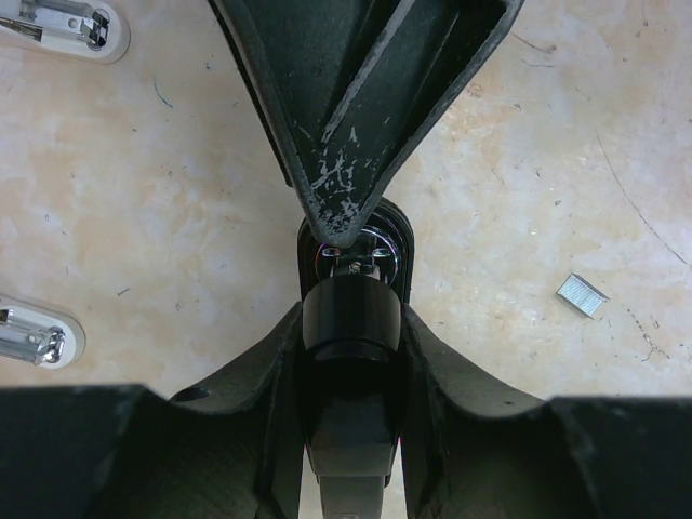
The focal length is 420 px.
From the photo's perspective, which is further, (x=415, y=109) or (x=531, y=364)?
(x=531, y=364)

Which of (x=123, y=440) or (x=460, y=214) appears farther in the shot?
(x=460, y=214)

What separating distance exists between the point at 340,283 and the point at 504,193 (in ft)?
0.413

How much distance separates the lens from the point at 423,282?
21.1cm

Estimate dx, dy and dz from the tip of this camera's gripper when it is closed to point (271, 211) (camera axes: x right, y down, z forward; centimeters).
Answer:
(-4.1, -4.4, 6.3)

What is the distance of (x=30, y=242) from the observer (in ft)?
0.725

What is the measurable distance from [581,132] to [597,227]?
4.7cm

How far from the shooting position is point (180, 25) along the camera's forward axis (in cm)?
20.8

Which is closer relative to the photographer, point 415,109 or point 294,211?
point 415,109

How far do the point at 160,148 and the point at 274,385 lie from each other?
175 mm

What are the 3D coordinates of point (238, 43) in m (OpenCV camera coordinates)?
(-0.023, -0.045, 0.087)

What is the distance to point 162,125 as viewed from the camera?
21.2cm

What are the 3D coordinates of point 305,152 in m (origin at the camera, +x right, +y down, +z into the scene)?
(-0.012, -0.027, 0.107)

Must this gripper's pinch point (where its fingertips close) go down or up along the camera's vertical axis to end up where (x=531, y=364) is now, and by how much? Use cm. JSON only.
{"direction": "down", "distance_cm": 3.4}

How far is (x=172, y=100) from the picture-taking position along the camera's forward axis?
21.1 centimetres

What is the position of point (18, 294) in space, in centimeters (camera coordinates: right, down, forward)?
(-17.8, 1.8, 22.4)

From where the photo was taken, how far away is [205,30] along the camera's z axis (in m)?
0.208

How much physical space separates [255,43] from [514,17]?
5.7 cm

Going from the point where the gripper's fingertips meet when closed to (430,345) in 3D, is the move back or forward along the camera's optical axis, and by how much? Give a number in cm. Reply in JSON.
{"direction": "back", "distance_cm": 4.3}

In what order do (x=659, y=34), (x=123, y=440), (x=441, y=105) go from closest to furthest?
(x=123, y=440) < (x=441, y=105) < (x=659, y=34)

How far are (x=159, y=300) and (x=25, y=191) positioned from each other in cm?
9.1

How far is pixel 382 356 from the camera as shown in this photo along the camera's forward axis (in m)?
0.099

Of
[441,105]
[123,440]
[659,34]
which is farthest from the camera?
[659,34]

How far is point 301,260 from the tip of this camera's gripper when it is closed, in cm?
2.7

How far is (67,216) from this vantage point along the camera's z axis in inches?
8.61

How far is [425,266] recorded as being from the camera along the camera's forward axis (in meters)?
0.211

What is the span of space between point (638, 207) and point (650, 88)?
0.056 metres
